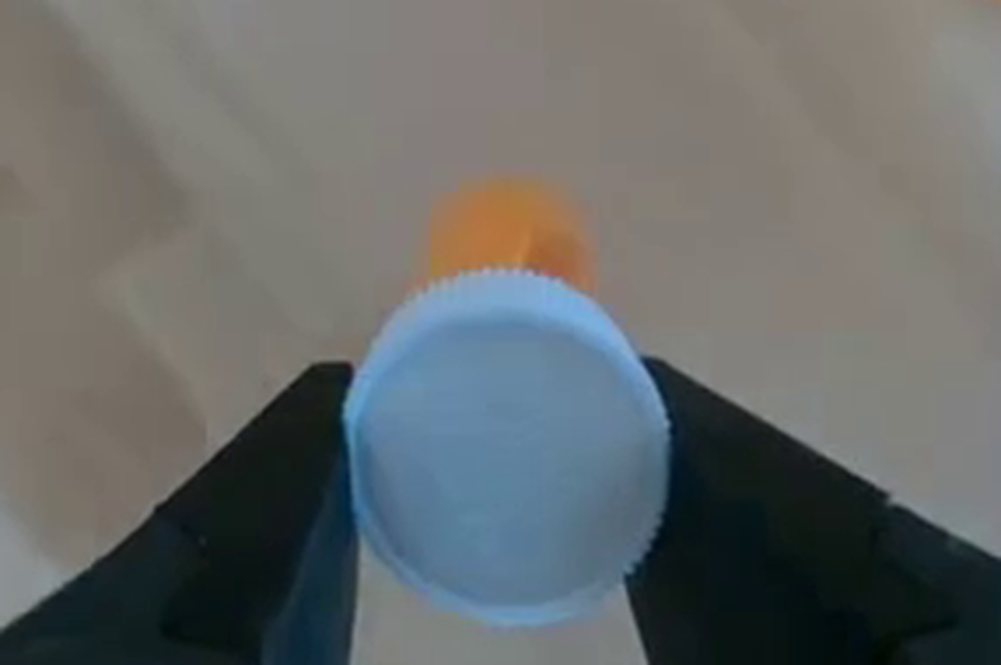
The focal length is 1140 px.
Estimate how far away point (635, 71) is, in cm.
17.6
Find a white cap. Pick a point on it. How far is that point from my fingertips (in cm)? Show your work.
Where the fingertips would meet: pixel (480, 424), depth ≈ 10.9 cm
White cap: pixel (502, 407), depth ≈ 8.3 cm
Forward = object depth - fingertip depth = 8.3 - 10.9 = -2.6 cm
Right of the fingertips ≈ -0.1 cm
Down from the fingertips ≈ -0.6 cm
Straight-line distance = sqrt(forward^2 + right^2 + down^2) = sqrt((-2.6)^2 + (-0.1)^2 + (-0.6)^2) = 2.7 cm
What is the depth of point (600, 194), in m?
0.178
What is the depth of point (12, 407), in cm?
23.6
